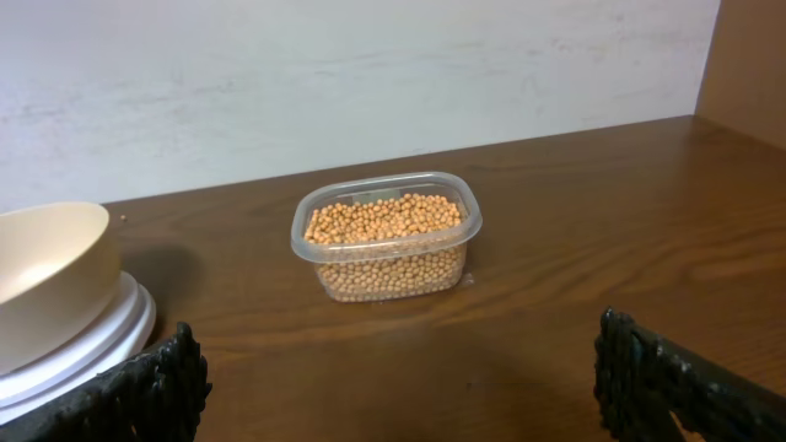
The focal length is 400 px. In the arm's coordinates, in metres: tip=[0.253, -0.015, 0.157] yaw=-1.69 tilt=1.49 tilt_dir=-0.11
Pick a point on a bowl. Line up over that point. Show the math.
Bowl: at (58, 252)
Where the gripper would land: below the image
Offset right in the image ≈ -0.321 m
Offset up in the image ≈ 0.234 m
Image right, in the arm's axes = (cos(yaw), sin(yaw)) = (cos(-1.69), sin(-1.69)) = (-0.119, -0.993)
Image up, in the arm's axes = (-sin(yaw), cos(yaw)) = (0.993, -0.119)
Move = offset right * image right + offset up * image up = -0.321 * (-0.119, -0.993) + 0.234 * (0.993, -0.119) = (0.271, 0.291) m
Goal = tip + move = (0.253, -0.015) + (0.271, 0.291) = (0.524, 0.276) m
Length of the move = sqrt(0.271^2 + 0.291^2) = 0.398 m
Lined up before the move (within 0.02 m)? 0.398 >= 0.02, so no
